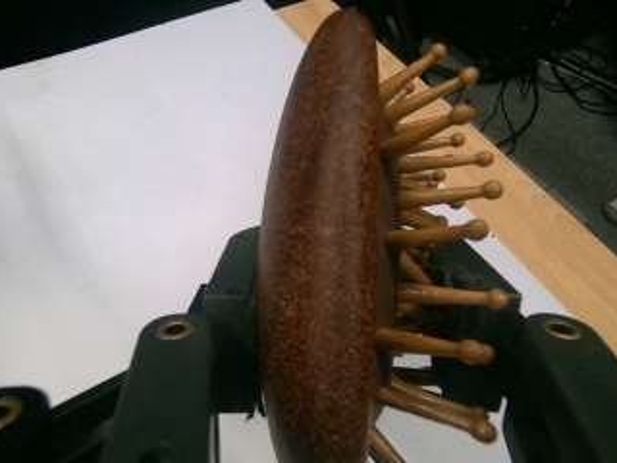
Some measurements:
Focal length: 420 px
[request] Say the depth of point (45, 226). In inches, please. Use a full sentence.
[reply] In camera coordinates, point (45, 226) has a depth of 12.8 in.
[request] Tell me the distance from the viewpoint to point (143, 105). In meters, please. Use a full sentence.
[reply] The camera is separated from point (143, 105) by 0.401 m.
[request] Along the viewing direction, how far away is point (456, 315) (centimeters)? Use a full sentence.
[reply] The camera is separated from point (456, 315) by 8.1 cm.
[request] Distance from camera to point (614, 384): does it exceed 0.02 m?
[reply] Yes.
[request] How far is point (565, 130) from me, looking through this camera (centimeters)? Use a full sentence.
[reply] Point (565, 130) lies at roughly 147.4 cm from the camera.
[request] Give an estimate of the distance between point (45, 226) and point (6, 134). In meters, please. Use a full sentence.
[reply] The straight-line distance between point (45, 226) and point (6, 134) is 0.113 m.
